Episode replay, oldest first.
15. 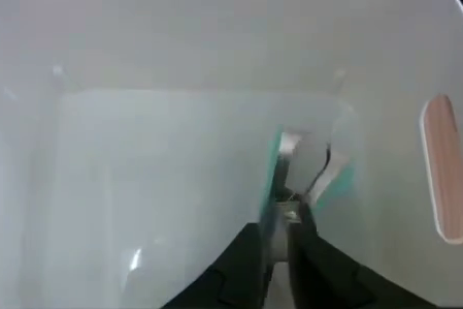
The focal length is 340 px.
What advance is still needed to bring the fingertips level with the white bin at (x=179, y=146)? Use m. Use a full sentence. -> Along the tool axis, the white bin at (x=179, y=146) sits beyond the tool tip by 0.08 m.
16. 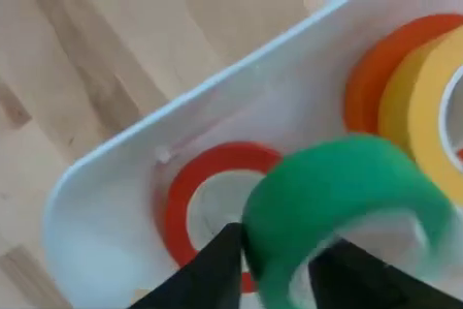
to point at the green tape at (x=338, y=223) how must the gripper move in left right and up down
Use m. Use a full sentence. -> Aiming the tool tip at the green tape at (x=338, y=223) without moving forward requires 0.01 m right and 0.02 m up.
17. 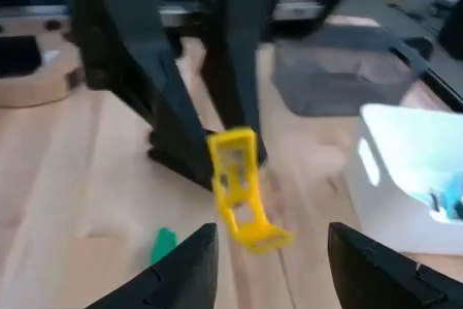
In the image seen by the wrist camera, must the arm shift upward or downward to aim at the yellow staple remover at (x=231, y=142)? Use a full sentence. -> In this camera frame, the fingers aim at the yellow staple remover at (x=231, y=142) once they move up.
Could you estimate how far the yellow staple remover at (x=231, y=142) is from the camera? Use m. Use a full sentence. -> Looking through the camera, the yellow staple remover at (x=231, y=142) is about 0.13 m away.
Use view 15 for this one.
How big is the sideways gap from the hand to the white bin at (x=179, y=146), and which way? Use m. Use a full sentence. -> The left/right gap between the gripper fingers and the white bin at (x=179, y=146) measures 0.05 m left.
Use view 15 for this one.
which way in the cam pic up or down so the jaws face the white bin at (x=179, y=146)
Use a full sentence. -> To be aimed dead at the white bin at (x=179, y=146), I should move in my camera view up.
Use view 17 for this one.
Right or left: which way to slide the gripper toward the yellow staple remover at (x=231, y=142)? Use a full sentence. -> The yellow staple remover at (x=231, y=142) is positioned to the gripper's left.
